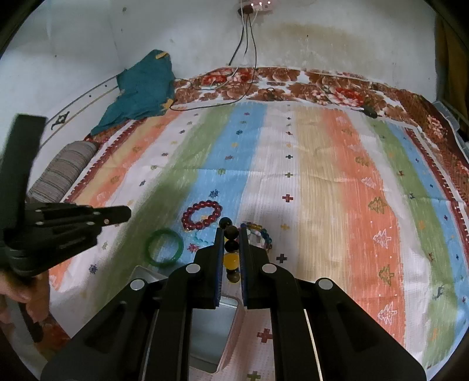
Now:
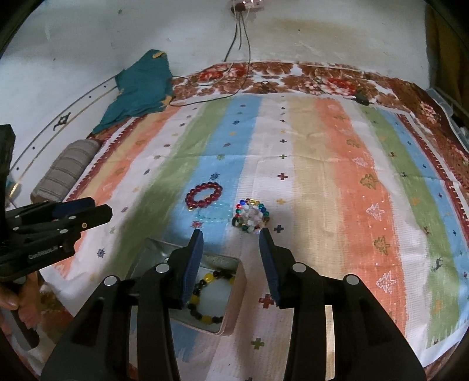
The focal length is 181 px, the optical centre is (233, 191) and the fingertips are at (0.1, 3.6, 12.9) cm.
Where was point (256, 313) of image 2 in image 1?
[254, 348]
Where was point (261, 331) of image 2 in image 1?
[258, 364]
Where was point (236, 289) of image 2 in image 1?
[236, 323]
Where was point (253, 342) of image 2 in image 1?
[249, 375]
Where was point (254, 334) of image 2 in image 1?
[251, 367]
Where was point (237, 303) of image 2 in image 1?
[235, 340]
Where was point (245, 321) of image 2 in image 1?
[242, 356]
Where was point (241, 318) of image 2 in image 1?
[237, 352]
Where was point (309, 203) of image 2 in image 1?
[315, 230]
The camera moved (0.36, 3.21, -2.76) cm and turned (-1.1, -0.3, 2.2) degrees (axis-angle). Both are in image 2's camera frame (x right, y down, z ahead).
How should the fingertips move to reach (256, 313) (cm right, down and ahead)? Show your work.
Match in image 1: (254, 348)
Lens distortion: too large to triangulate
Depth ≈ 19.2 cm
Right of the camera ≈ 2.9 cm
Down from the camera ≈ 15.6 cm
From the fingertips = (right, down, depth) - fingertips = (2.9, 15.6, 19.2) - (0.1, 3.6, 12.9) = (2.8, 12.0, 6.3) cm
Is that point where the fingertips would close? no
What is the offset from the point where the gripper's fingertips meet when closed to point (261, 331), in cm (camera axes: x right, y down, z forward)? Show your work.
Match in image 1: (258, 364)
Lens distortion: too large to triangulate
Depth ≈ 17.4 cm
Right of the camera ≈ 3.4 cm
Down from the camera ≈ 17.5 cm
From the fingertips = (right, down, depth) - fingertips = (3.4, 17.5, 17.4) - (0.1, 3.6, 12.9) = (3.3, 13.9, 4.5) cm
Is that point where the fingertips would close? no
